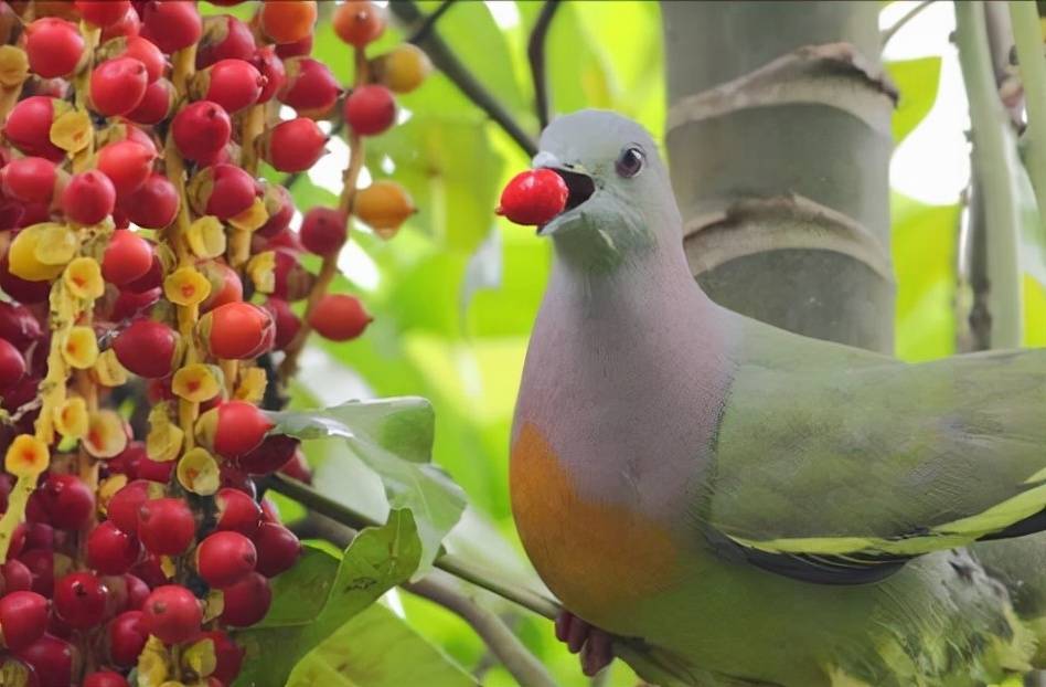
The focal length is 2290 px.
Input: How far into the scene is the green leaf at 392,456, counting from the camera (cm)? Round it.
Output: 58 centimeters
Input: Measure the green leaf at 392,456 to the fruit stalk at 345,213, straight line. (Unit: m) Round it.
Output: 0.07 meters
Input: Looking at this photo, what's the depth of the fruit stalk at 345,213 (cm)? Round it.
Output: 61 centimeters
